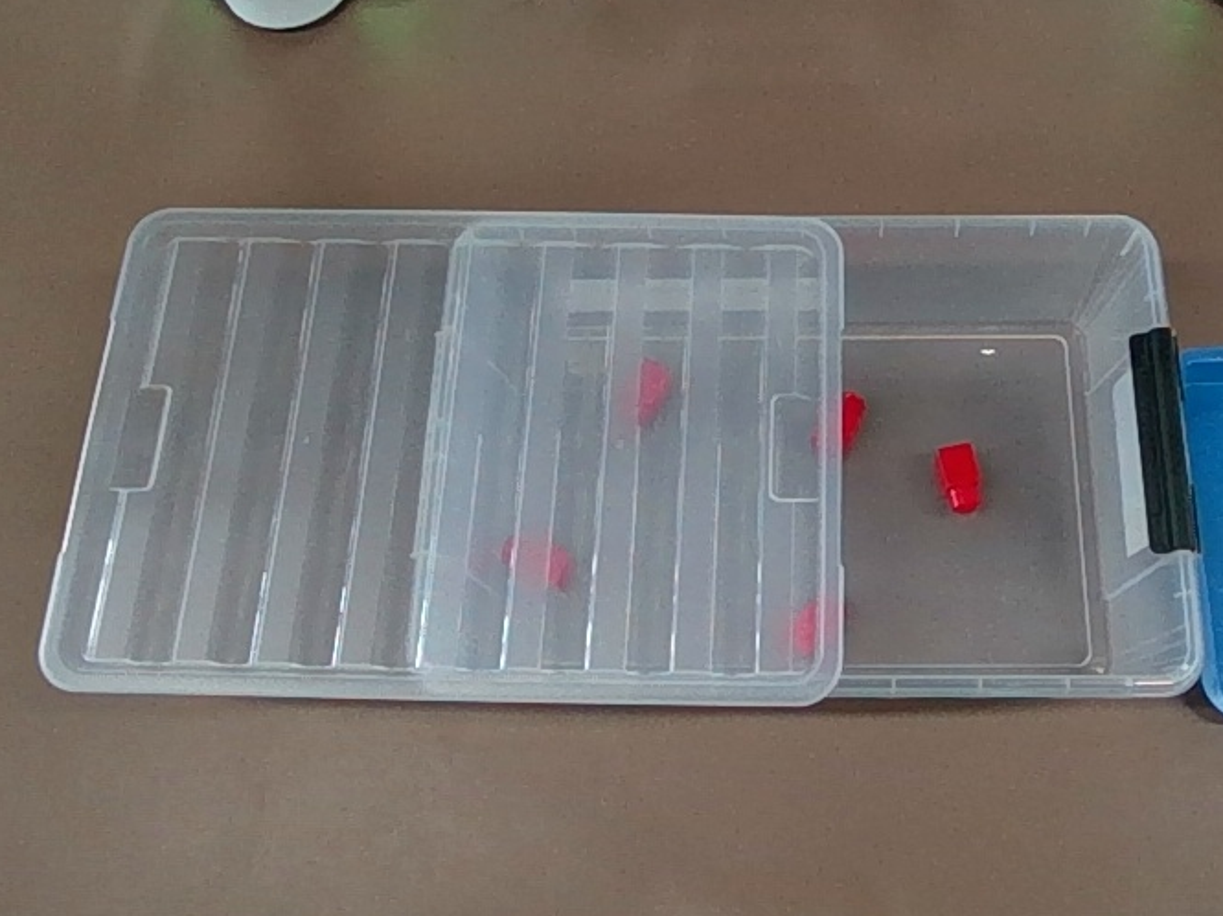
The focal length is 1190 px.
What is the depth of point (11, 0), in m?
1.318
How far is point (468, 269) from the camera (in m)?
0.985
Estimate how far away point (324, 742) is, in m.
1.041
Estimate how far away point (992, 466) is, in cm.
111.9
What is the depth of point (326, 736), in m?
1.042
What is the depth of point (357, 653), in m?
0.871
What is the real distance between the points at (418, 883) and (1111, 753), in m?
0.601
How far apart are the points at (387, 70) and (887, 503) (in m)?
0.715
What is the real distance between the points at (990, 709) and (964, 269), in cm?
42.7
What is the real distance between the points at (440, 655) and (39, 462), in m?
0.539
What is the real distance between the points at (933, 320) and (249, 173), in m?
0.726
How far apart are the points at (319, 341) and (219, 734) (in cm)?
37.4
